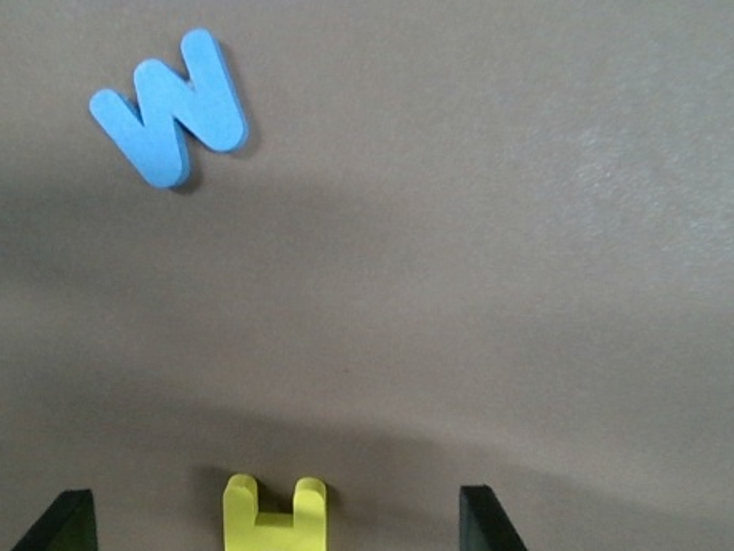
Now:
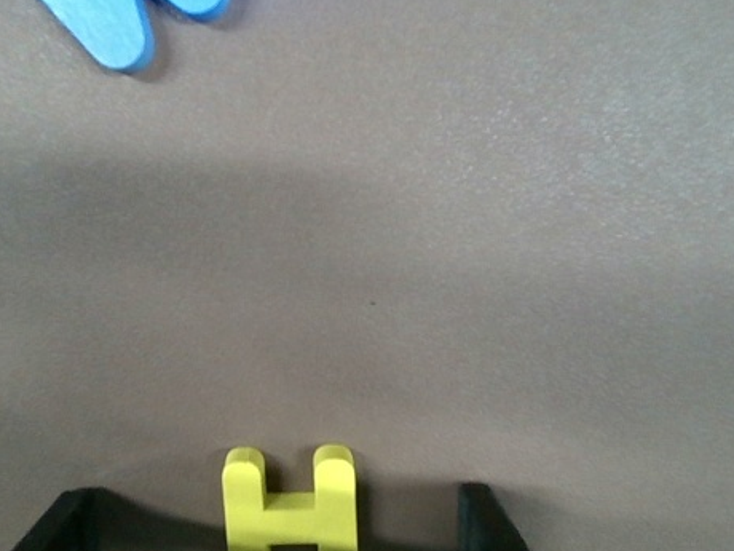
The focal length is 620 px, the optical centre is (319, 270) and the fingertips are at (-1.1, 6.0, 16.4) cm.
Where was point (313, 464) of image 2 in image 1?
[295, 490]
